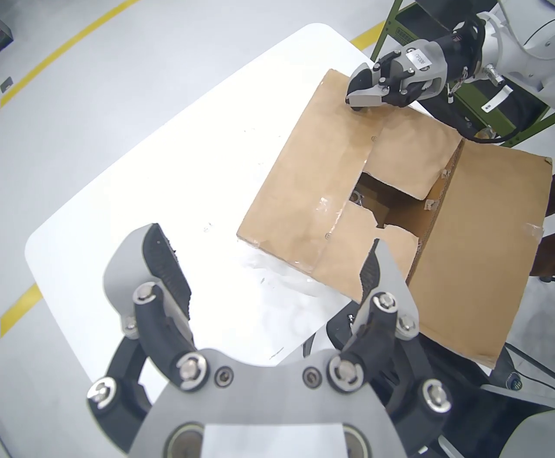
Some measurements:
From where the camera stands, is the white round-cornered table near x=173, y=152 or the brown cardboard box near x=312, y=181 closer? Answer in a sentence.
Comparing the white round-cornered table near x=173, y=152 and the brown cardboard box near x=312, y=181, the smaller distance from the camera belongs to the brown cardboard box.
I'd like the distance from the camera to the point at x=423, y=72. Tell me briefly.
From the lens, the point at x=423, y=72 is about 23.7cm away.
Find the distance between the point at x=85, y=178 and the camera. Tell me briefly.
The point at x=85, y=178 sits 115.9cm from the camera.
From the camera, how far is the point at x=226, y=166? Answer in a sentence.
In this image, the depth of the point at x=226, y=166 is roughly 48.0cm.
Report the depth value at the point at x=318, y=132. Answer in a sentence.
The point at x=318, y=132 has a depth from the camera of 30.6cm.
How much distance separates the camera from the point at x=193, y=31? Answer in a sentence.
From where the picture was taken, the point at x=193, y=31 is about 130.5cm away.
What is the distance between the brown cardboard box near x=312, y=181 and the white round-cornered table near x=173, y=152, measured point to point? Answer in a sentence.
As the crow flies, the brown cardboard box near x=312, y=181 to the white round-cornered table near x=173, y=152 is 37.2cm.
